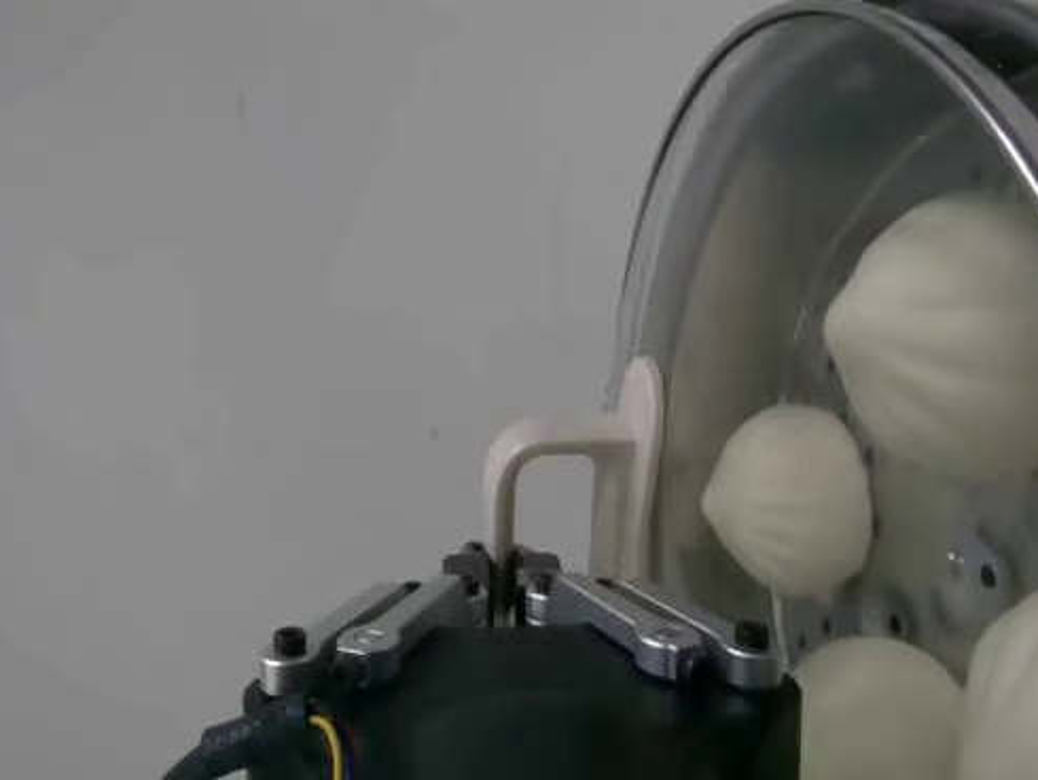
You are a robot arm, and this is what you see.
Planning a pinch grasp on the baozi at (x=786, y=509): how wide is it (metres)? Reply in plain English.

The real width of the baozi at (x=786, y=509) is roughly 0.063 metres.

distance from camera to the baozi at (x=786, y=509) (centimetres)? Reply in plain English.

Seen from the camera, the baozi at (x=786, y=509) lies at a depth of 26.3 centimetres.

